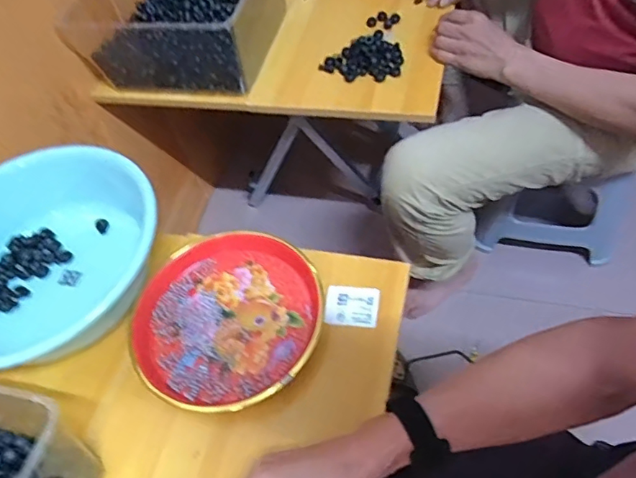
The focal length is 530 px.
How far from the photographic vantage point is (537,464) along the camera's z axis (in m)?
0.559

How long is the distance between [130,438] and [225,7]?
0.729 meters

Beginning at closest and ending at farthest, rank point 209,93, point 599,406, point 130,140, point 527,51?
point 599,406 < point 527,51 < point 209,93 < point 130,140

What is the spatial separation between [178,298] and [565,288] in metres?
0.824

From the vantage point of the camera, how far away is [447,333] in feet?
3.518

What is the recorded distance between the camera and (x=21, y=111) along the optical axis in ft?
2.539

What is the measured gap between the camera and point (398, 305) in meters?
0.606

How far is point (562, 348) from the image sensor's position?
42.1cm

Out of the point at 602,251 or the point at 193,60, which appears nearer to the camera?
the point at 193,60

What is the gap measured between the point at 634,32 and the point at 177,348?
2.277ft

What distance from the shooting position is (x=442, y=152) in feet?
2.457

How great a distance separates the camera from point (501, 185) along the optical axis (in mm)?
769

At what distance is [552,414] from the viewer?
1.408 feet

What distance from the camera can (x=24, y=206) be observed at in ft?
2.200

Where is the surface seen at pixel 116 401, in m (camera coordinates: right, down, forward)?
(-0.224, 0.180, 0.586)

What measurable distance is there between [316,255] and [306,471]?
0.279 m

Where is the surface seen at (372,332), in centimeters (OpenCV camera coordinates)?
(6.1, 10.6, 59.5)

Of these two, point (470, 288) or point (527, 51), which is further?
point (470, 288)

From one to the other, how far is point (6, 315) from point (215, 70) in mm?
481

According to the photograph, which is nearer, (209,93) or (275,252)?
(275,252)

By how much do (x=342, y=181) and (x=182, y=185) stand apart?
1.282 feet

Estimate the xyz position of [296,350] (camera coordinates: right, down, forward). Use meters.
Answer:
(-0.024, 0.123, 0.582)

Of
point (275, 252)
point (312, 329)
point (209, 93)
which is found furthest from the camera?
point (209, 93)
